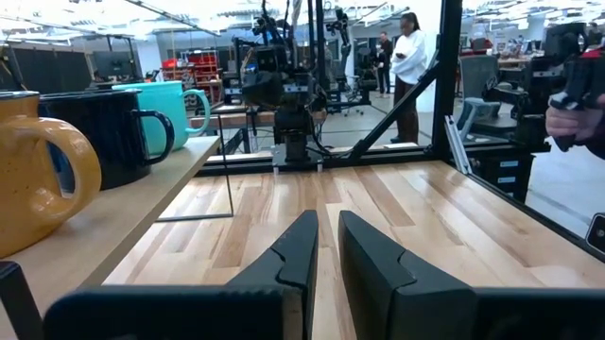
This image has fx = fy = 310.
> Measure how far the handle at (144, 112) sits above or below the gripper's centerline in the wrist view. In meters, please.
0.006 m up
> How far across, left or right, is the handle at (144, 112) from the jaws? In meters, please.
0.176 m left
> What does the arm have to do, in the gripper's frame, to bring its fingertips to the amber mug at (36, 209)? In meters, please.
0.187 m left / 0.036 m down / 0.082 m forward
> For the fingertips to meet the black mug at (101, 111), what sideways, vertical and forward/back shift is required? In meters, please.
0.197 m left / 0.013 m up / 0.184 m forward
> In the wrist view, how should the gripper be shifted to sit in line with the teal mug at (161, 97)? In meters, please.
0.198 m left / 0.012 m up
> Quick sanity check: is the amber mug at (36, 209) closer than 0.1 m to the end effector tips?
no
